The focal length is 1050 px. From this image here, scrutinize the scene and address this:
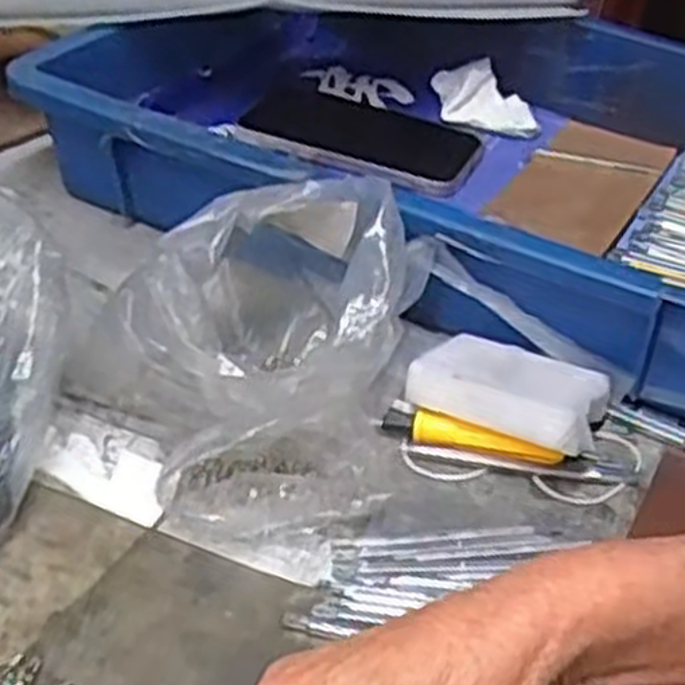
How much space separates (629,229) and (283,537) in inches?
11.66

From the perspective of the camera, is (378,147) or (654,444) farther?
(378,147)

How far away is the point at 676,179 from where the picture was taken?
25.09 inches

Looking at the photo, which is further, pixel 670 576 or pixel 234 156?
pixel 234 156

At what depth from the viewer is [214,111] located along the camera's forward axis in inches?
26.71

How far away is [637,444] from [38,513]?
10.15 inches

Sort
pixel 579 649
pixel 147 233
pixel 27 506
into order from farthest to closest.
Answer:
pixel 147 233
pixel 27 506
pixel 579 649

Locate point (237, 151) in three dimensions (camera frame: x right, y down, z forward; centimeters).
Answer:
(-4.7, -9.0, 51.7)

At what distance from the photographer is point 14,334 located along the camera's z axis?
1.387 ft

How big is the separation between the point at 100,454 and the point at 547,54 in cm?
38.4

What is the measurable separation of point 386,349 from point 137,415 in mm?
114

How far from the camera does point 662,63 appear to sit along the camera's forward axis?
0.642m

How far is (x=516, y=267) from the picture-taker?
47.1cm

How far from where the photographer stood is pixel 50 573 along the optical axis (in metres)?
0.415

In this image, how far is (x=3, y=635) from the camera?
0.394m

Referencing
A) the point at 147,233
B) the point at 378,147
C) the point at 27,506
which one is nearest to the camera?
the point at 27,506

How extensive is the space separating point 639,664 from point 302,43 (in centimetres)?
56.1

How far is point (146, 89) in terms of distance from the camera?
2.160 feet

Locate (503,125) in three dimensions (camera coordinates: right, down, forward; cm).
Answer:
(10.7, -14.2, 68.5)

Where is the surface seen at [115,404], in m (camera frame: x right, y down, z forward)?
(-0.098, 0.028, 0.487)

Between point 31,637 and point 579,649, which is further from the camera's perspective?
point 31,637

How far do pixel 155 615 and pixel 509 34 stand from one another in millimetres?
427

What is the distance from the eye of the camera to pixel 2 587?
0.411m
